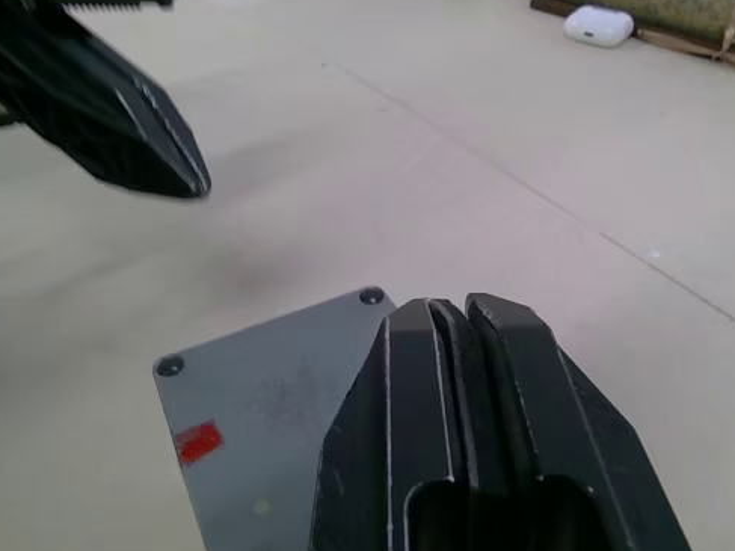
Estimate the distance from the camera to the surface at [341, 234]. The surface at [341, 234] has a depth from the camera of 28.7 cm.
Could you figure out which of the surface at [163, 110] and the surface at [295, 429] is farther away? Of the surface at [163, 110] and the surface at [295, 429], the camera is farther from the surface at [163, 110].
What depth does the camera see the surface at [435, 100] at? The range from the camera to the surface at [435, 100] is 41.5 cm.
